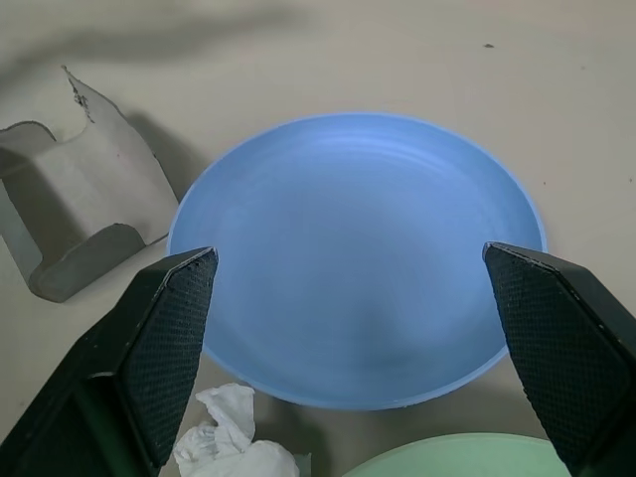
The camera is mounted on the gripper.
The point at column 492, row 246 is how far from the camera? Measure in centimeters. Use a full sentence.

Looking through the camera, the point at column 492, row 246 is about 9.8 centimeters away.

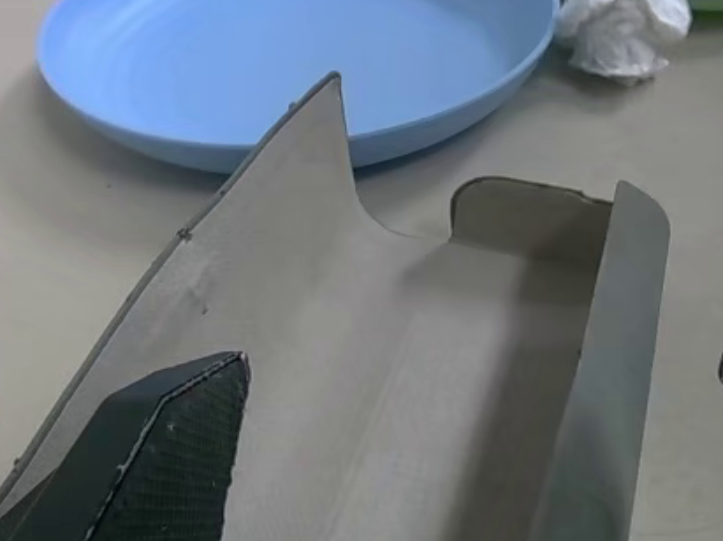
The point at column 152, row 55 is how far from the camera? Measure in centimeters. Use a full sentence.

Looking through the camera, the point at column 152, row 55 is about 29.6 centimeters away.

